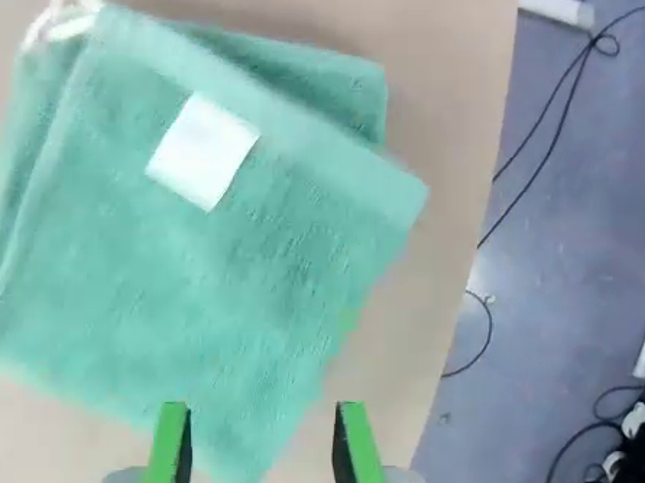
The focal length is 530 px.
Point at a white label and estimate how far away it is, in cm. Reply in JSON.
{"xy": [200, 151], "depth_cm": 18.8}
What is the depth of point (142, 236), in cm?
20.4
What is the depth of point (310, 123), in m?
0.177
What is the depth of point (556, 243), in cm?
108.9
